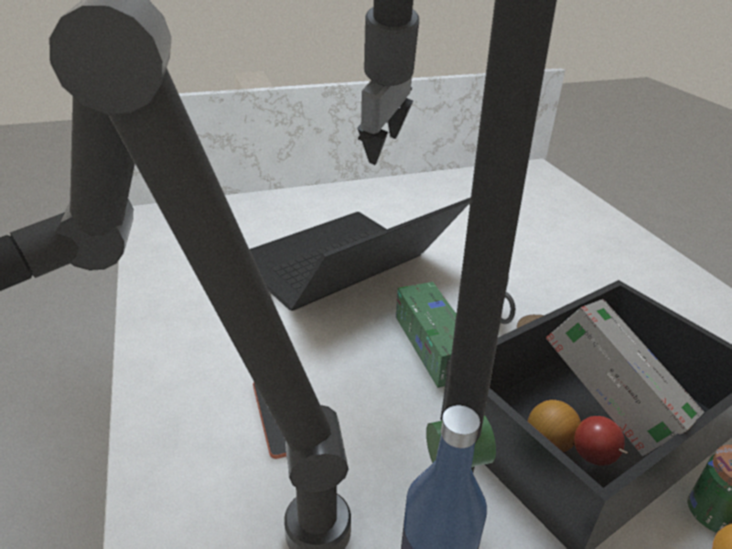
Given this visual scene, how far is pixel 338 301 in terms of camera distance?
1.09 metres

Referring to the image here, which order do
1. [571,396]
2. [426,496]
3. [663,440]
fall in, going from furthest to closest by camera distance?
[571,396] → [663,440] → [426,496]

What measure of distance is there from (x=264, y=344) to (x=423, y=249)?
0.75 meters

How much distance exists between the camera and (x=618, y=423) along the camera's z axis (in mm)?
744

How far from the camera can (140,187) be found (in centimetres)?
137.5

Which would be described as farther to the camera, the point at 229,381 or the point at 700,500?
the point at 229,381

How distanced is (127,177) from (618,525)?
689 mm

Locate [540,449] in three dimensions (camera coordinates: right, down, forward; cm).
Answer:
(20.9, 21.0, 68.0)

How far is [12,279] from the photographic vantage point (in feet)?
1.68

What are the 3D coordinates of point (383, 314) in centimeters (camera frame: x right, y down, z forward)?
(3.4, 7.5, 106.6)

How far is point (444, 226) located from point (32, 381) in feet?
6.01

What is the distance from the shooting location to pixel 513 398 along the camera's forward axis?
2.930ft

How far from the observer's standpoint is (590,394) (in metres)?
0.90

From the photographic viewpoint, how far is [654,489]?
28.42 inches

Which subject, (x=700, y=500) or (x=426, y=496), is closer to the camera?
(x=426, y=496)

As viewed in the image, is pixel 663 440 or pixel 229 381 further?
pixel 229 381

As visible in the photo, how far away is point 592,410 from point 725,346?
21.1cm

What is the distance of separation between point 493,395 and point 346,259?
0.35 m

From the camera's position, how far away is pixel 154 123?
0.37 meters

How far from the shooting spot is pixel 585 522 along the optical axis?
0.65 meters

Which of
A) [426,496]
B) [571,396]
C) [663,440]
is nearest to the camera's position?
[426,496]

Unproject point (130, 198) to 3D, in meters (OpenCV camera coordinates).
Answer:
(-0.574, -0.186, 1.382)

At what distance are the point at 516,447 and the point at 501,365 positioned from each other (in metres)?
0.16
